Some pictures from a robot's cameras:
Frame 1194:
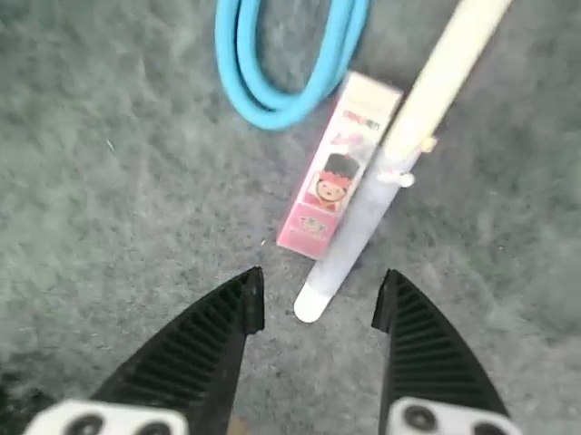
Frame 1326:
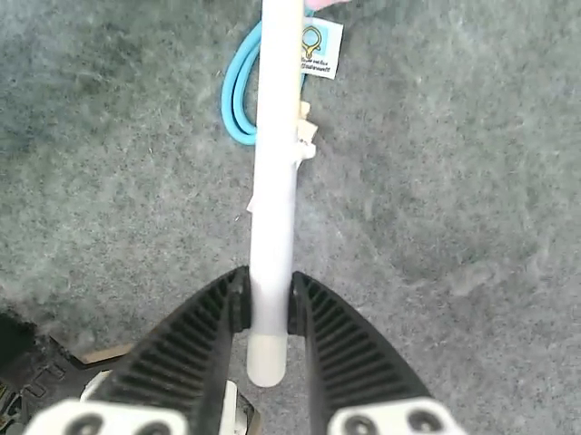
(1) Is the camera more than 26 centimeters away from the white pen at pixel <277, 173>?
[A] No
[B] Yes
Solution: A
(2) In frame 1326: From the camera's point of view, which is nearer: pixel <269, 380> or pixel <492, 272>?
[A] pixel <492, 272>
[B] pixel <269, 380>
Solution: B
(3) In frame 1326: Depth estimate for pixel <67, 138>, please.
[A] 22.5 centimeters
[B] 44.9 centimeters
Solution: A
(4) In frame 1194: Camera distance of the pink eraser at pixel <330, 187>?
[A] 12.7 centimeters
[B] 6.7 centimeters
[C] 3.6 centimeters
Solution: A
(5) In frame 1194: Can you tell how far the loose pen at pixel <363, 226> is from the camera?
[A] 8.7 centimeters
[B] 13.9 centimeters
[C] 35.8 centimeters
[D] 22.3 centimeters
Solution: B
